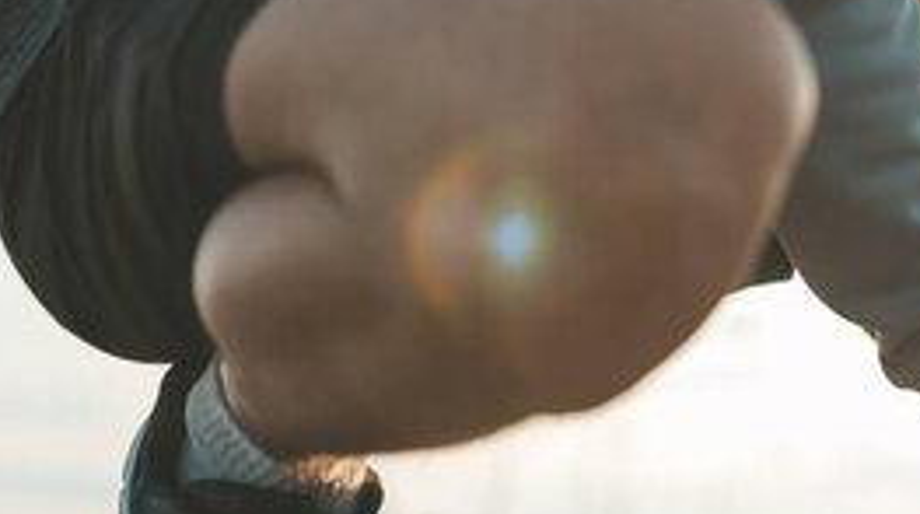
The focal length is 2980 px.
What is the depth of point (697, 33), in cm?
117.9
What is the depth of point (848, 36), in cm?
130.7
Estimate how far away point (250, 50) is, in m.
1.241
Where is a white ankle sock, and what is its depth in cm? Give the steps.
Location: (257, 463)
Edge pixels: (187, 417), (355, 501)
Apparent size = √((355 − 187)² + (501 − 417)²) = 188 px
Real size ≈ 8.7 cm
Distance = focal length × real size / apparent size = 2980 × 8.7 / 188 = 137.9 cm
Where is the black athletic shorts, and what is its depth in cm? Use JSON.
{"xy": [134, 82], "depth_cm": 129.9}
